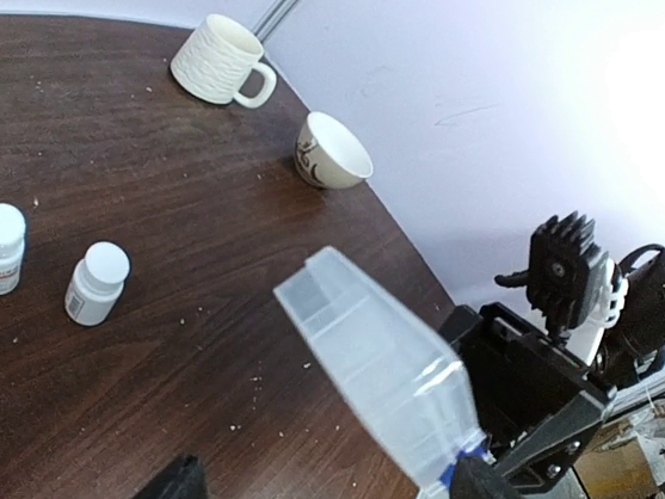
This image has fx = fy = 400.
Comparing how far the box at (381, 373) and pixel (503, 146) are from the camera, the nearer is the box at (381, 373).
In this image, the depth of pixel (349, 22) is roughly 26.6 inches.
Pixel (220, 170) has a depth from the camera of 16.9 inches.
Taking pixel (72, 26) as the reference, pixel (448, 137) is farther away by 10.9 inches.
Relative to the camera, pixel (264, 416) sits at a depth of 11.7 inches.
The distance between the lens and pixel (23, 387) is 7.2 inches.
